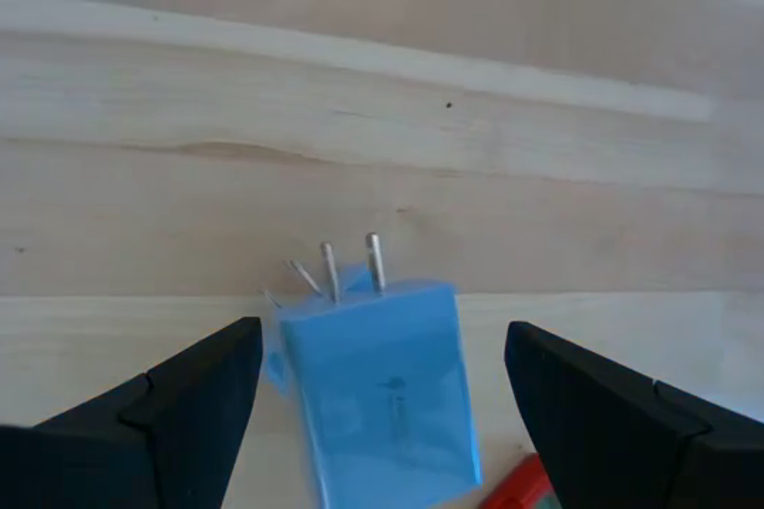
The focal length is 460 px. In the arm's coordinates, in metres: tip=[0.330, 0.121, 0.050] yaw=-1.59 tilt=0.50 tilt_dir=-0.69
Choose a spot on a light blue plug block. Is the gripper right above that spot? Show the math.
Light blue plug block: at (385, 412)
Spot straight below the gripper: (379, 338)
Offset right in the image ≈ 0.002 m
Offset up in the image ≈ -0.018 m
Image right, in the arm's axes = (cos(yaw), sin(yaw)) = (cos(-1.59), sin(-1.59)) = (-0.019, -1.000)
Image up, in the arm's axes = (-sin(yaw), cos(yaw)) = (1.000, -0.019)
Move = offset right · image right + offset up · image up = 0.002 · (-0.019, -1.000) + (-0.018) · (1.000, -0.019) = (-0.018, -0.002) m
Target = tip + move = (0.330, 0.121) + (-0.018, -0.002) = (0.312, 0.119) m
Distance to move = √((-0.018)² + (-0.002)²) = 0.018 m
Lined up (within 0.02 m)? 0.018 < 0.02, so yes
